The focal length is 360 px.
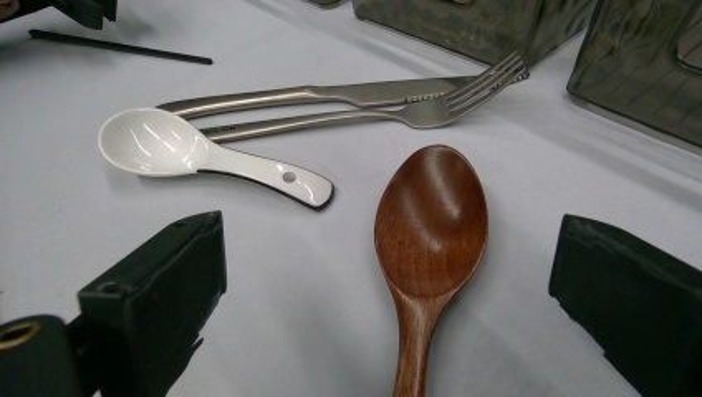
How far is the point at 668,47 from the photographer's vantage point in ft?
0.460

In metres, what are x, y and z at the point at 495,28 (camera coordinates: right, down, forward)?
(0.079, -0.092, 0.195)

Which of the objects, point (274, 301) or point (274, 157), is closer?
point (274, 301)

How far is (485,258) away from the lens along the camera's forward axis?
0.440ft

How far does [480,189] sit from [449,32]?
0.126m

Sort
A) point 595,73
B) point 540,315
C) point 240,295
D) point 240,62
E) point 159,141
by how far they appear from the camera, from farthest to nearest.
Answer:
point 240,62, point 159,141, point 595,73, point 240,295, point 540,315

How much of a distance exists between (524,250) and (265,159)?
0.117 metres

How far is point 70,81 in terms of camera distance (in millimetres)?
291

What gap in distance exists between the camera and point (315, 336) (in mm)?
125

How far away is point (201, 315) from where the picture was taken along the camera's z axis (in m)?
0.072

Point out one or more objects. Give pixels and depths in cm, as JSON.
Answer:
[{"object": "wooden spoon", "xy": [431, 224], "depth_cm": 13.5}]

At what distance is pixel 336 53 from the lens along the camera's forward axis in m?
0.251

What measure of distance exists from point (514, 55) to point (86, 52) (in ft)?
1.184

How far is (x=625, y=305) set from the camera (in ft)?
0.224

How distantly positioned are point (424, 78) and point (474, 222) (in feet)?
0.375

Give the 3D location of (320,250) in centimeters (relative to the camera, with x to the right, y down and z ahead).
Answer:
(-1.2, 2.1, 14.8)

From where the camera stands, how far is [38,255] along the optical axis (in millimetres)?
172

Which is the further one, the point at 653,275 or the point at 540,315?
the point at 540,315
